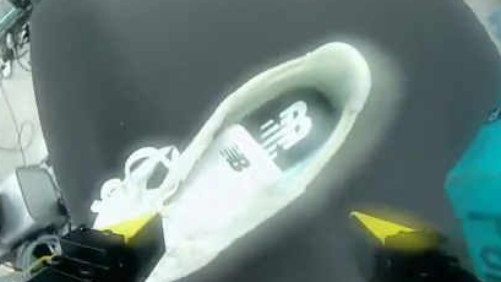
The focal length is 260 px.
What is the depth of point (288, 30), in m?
0.288
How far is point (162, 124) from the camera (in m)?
0.255
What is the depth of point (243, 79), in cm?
27.1
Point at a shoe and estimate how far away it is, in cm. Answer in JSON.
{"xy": [271, 137], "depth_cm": 21.8}
